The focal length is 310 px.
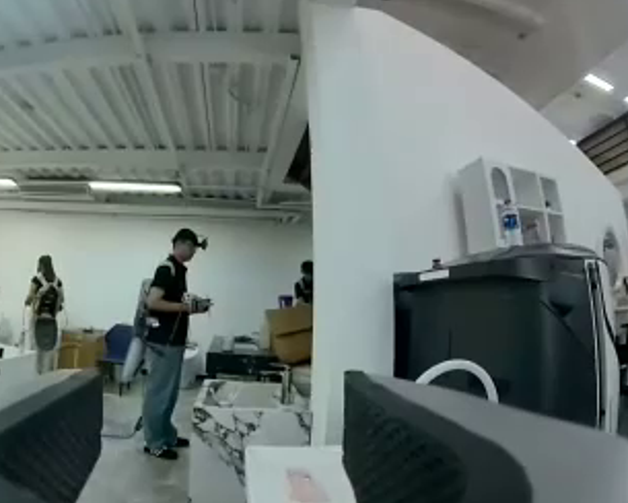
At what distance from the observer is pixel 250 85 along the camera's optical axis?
2267 millimetres

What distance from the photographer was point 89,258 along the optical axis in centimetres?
391.7

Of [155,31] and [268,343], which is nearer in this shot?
[155,31]

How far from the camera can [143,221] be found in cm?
424.6

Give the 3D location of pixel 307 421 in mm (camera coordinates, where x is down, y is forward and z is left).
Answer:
(648, 1151, -1)

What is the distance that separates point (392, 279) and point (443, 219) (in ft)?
4.770

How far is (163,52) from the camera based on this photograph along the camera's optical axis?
5.118ft

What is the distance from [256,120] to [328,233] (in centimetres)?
210.5

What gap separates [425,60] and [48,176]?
4.917 m

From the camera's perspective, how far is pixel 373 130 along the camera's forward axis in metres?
1.256

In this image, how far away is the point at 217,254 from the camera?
15.216 ft

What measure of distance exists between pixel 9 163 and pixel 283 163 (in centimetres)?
345.8

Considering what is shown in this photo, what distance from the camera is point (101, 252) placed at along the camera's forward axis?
3.991m

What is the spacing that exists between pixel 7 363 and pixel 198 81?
111.66 inches

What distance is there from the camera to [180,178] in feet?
10.776

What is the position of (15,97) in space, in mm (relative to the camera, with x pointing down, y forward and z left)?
(-1386, 1746, 2599)

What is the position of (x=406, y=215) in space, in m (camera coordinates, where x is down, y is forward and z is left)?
(-0.250, 2.299, -0.671)

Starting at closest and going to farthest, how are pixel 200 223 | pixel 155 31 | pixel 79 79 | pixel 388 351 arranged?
pixel 388 351, pixel 155 31, pixel 79 79, pixel 200 223

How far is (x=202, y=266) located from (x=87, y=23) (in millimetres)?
3678

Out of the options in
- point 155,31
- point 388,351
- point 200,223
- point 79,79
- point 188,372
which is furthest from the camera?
point 200,223

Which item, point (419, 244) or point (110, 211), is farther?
point (110, 211)

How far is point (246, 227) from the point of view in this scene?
4.822 m
